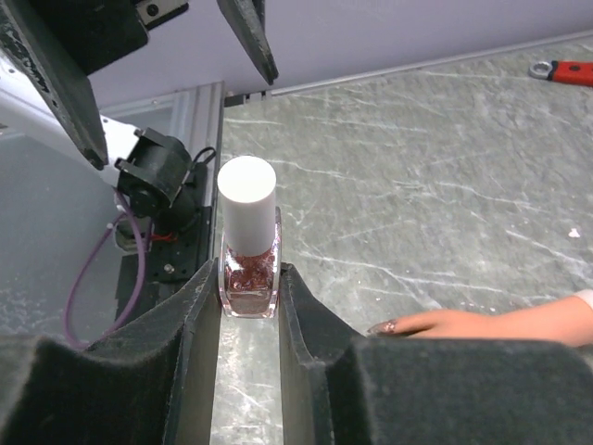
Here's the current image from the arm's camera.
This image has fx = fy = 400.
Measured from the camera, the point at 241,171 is 106 millimetres away.
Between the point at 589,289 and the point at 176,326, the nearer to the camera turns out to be the point at 176,326.
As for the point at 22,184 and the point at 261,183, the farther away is the point at 22,184.
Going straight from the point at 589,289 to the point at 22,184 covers 827 millimetres.
